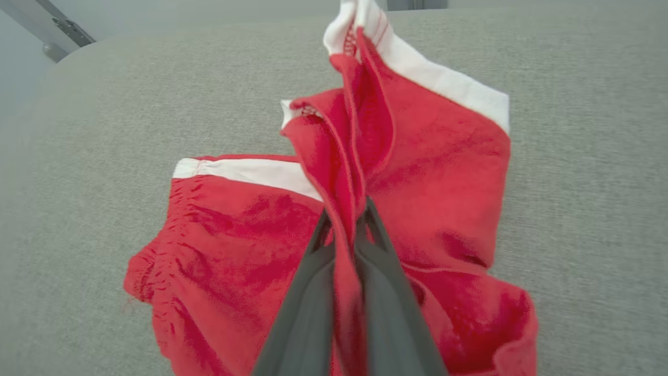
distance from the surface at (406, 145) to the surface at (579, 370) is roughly 13.3cm
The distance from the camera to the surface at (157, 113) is 30.0cm.
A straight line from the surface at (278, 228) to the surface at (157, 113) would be 20.9cm long.
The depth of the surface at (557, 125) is 19.3cm.
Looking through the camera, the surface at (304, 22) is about 32.3cm away.
